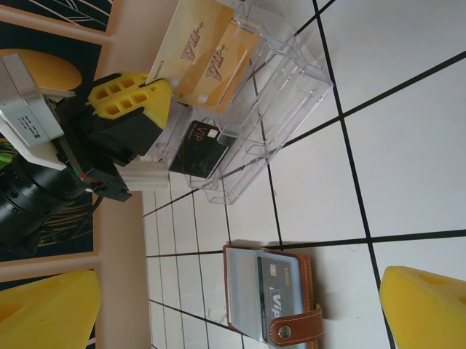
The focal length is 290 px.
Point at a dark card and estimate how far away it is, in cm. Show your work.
Position in the image: (204, 150)
Endpoints: (180, 142), (220, 162)
Apparent size = sqrt((220 - 180)^2 + (162 - 142)^2) = 45 px
Physical size: about 5.1 cm
Distance = focal length * physical size / apparent size = 290 * 5.1 / 45 = 32.9 cm
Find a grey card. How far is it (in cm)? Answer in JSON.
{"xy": [281, 288], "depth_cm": 26.9}
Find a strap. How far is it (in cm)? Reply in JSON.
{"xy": [294, 333], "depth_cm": 21.7}
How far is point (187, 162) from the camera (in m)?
0.34
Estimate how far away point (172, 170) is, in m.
0.36
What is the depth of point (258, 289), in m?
0.30
